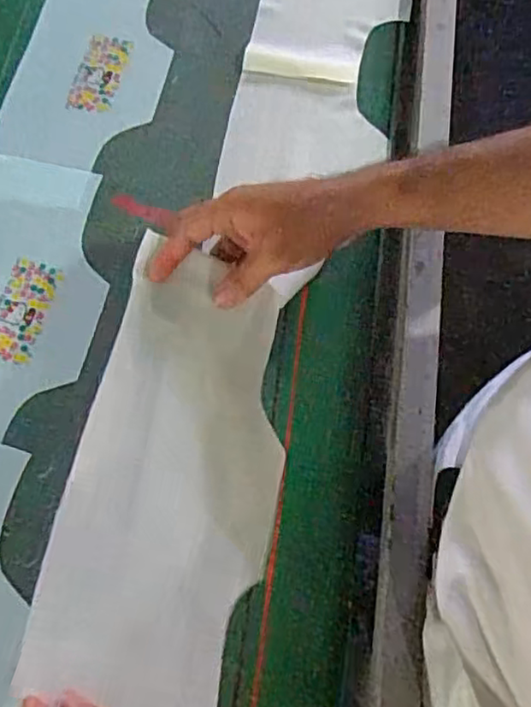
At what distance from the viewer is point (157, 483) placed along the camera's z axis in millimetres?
450

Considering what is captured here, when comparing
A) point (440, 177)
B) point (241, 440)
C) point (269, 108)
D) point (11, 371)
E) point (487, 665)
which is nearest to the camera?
point (487, 665)

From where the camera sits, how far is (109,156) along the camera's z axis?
64.9 cm

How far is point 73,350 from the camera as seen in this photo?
0.590m

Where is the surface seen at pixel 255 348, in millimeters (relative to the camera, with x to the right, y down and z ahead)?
(-8, -4, 488)

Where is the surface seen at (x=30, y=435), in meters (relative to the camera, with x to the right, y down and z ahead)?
(-0.208, 0.072, 0.568)

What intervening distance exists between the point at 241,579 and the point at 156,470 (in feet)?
0.305

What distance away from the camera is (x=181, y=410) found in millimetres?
462

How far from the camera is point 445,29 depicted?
0.686m

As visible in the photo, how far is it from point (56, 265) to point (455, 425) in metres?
0.399

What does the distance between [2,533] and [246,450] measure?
0.232 metres

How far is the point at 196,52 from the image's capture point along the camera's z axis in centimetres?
70.3

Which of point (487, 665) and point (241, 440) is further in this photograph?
point (241, 440)

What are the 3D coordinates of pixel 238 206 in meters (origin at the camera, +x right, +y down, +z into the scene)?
(-0.019, -0.103, 0.441)

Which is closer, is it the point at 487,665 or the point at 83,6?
the point at 487,665

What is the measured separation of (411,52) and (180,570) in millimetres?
592

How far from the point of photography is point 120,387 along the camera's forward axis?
450 mm

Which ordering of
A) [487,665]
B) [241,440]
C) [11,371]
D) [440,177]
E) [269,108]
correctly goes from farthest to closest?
[269,108] > [11,371] > [241,440] > [440,177] > [487,665]

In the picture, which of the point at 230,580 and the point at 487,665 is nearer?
the point at 487,665

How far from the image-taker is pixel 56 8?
721mm

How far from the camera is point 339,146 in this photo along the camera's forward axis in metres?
0.642

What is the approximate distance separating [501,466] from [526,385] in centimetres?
5.6

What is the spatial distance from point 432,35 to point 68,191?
0.432m
